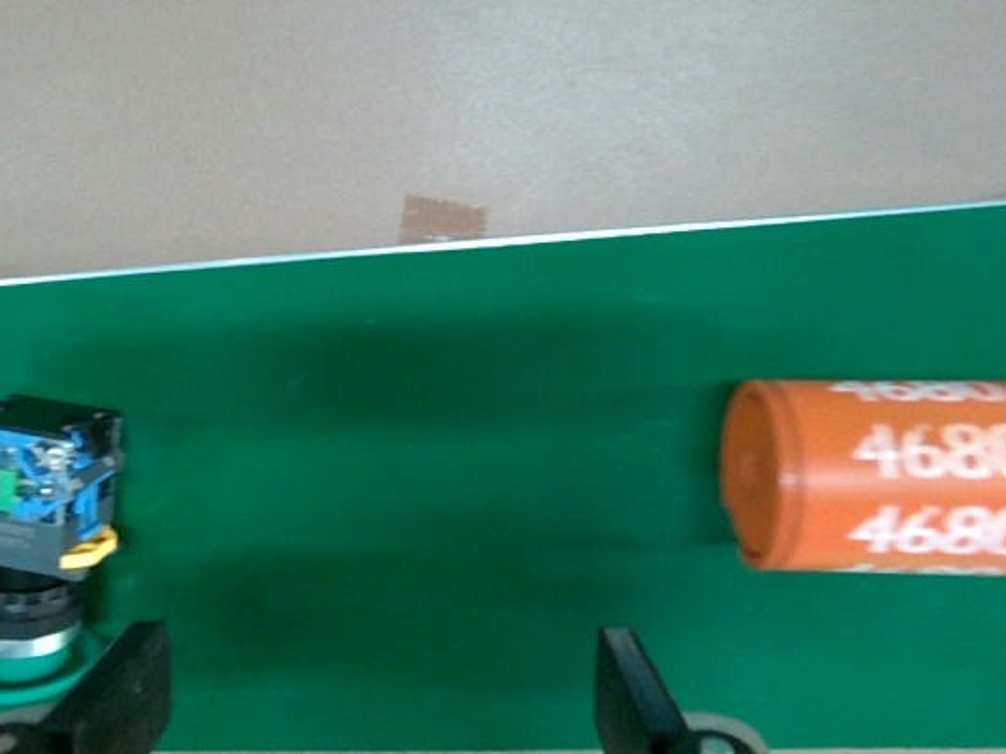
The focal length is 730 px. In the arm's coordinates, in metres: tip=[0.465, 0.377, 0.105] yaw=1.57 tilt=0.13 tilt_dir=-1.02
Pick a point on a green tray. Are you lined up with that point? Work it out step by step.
Green tray: pixel (418, 467)
Where the gripper would land: (414, 564)
Offset right in the picture ≈ 0.001 m
Offset up in the picture ≈ 0.029 m
Picture right, in the arm's axes = (cos(yaw), sin(yaw)) = (cos(1.57), sin(1.57)) = (0.001, 1.000)
Picture up, in the arm's axes = (-sin(yaw), cos(yaw)) = (-1.000, 0.001)
Move = offset right × picture right + offset up × picture up = 0.001 × (0.001, 1.000) + 0.029 × (-1.000, 0.001) = (-0.029, 0.001) m
Target = tip + move = (0.465, 0.377) + (-0.029, 0.001) = (0.436, 0.378) m
Distance to move = √((-0.029)² + 0.001²) = 0.029 m
Lined up (within 0.02 m)? 0.029 ≥ 0.02, so no
